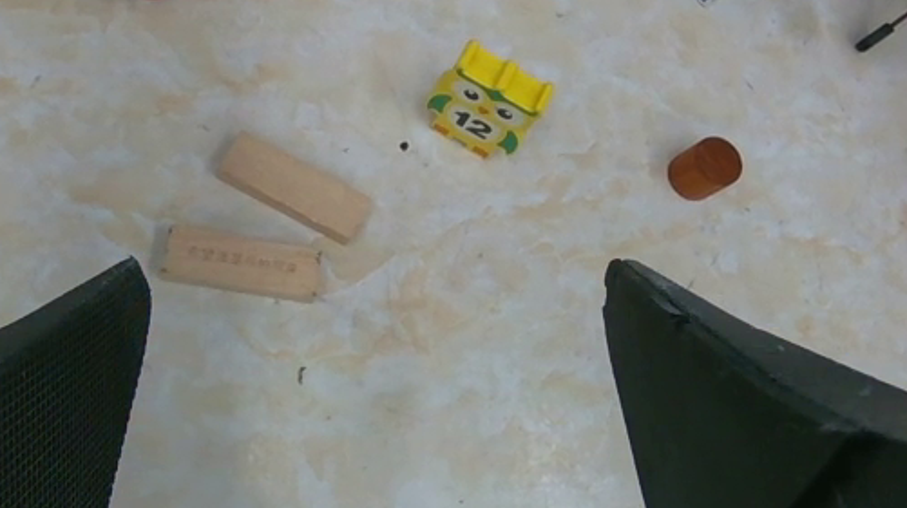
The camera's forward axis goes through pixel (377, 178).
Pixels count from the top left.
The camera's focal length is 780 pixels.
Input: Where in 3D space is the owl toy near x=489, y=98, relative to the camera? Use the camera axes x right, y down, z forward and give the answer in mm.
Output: (55, -39, 383)
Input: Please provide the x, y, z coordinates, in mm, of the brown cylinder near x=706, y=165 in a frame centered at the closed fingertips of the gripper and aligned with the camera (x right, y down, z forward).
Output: (181, -27, 278)
